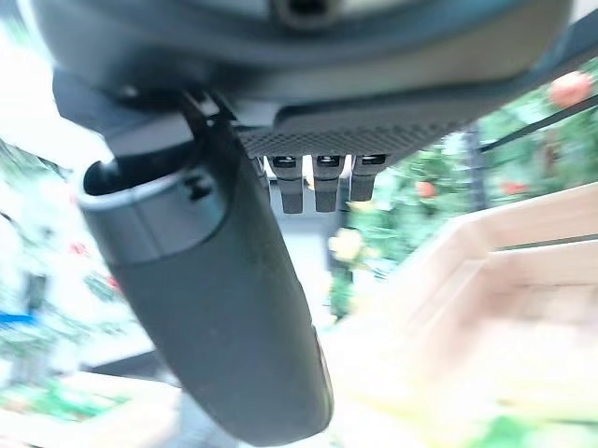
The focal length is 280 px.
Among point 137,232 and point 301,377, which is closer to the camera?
point 137,232

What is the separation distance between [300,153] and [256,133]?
1.8 centimetres

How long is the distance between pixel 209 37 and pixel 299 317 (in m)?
0.058

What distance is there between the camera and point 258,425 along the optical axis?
0.073m

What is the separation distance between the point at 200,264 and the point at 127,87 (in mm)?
33

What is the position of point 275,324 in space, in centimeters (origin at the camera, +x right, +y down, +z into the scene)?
(-0.5, 2.1, 6.2)

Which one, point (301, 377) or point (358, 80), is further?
point (301, 377)

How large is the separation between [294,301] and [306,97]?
4.4cm

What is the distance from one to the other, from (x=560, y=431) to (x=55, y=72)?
31.7 cm

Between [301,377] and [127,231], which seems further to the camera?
[301,377]

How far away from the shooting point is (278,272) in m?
0.063

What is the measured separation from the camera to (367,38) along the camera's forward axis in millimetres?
40

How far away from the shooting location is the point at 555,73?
60mm

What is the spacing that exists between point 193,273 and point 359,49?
0.047 meters

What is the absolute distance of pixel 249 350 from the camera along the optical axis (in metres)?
0.062

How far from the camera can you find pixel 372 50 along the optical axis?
4.2 cm

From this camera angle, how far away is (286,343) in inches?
2.58

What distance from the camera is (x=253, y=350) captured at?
0.204ft

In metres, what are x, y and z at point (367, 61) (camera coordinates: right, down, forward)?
(0.011, -0.026, 0.043)

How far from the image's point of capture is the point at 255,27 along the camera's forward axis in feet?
0.134

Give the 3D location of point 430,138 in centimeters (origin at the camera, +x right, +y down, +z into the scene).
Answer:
(3.1, -2.2, 6.5)
